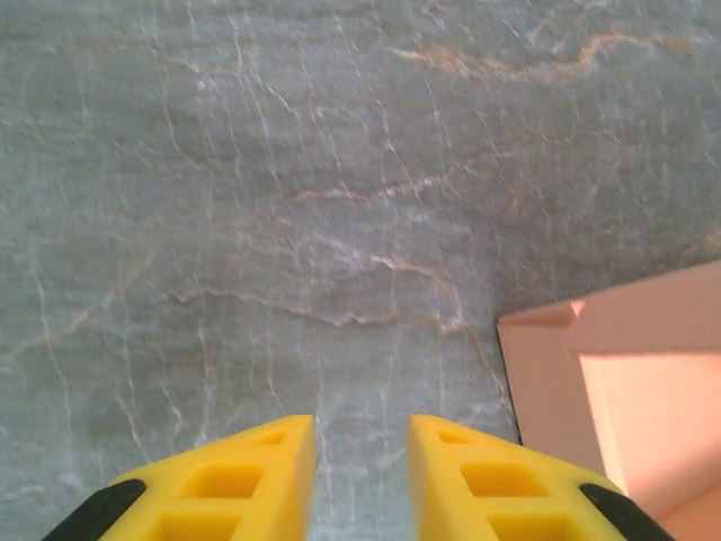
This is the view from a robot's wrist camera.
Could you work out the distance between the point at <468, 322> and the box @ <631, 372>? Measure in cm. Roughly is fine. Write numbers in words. Eight centimetres.
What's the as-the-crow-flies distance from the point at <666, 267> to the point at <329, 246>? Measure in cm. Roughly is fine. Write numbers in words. Seventeen centimetres.
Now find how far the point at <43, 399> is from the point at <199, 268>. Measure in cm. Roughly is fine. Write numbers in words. Five centimetres.
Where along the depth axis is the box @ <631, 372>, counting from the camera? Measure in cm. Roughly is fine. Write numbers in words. Nineteen centimetres.
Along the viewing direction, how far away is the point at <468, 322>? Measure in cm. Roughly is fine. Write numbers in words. Seventeen centimetres.
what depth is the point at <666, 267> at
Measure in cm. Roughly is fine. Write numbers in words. Twenty-one centimetres.
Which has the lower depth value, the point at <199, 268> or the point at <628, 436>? The point at <199, 268>.
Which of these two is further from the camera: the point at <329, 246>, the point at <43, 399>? The point at <329, 246>.
